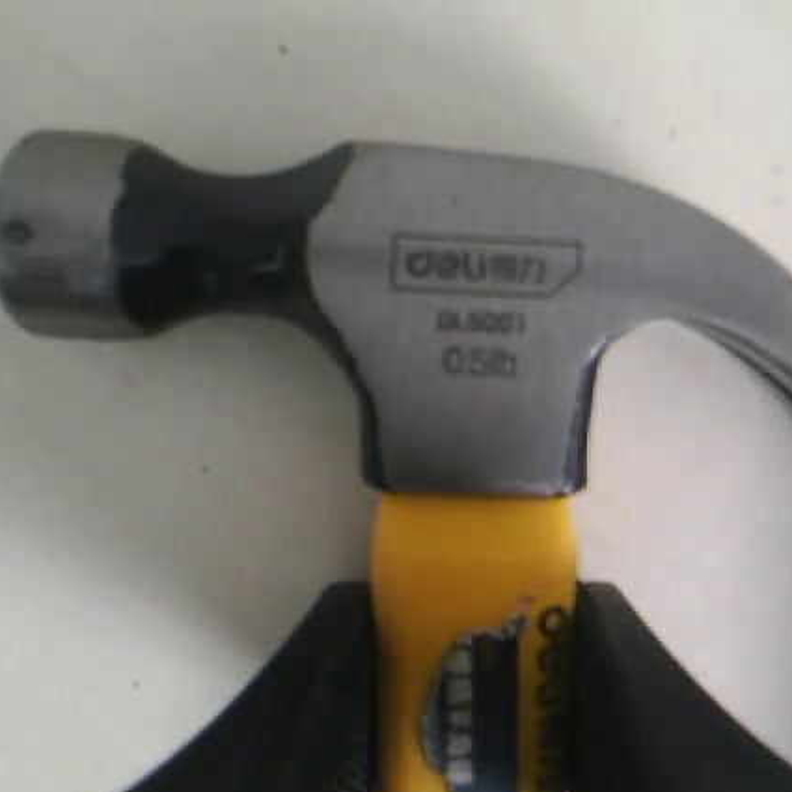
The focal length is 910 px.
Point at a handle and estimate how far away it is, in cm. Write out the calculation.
Location: (474, 576)
Opposite edges: (381, 695), (569, 695)
Span in pixels = 569 - 381 = 188 px
Actual span ≈ 2.1 cm
Distance from the camera = focal length · actual span / span in pixels = 910 · 2.1 / 188 = 10.2 cm
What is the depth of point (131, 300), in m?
0.09
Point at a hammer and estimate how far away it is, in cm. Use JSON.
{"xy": [468, 284], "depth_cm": 9.1}
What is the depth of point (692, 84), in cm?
11.2
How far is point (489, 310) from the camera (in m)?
0.09
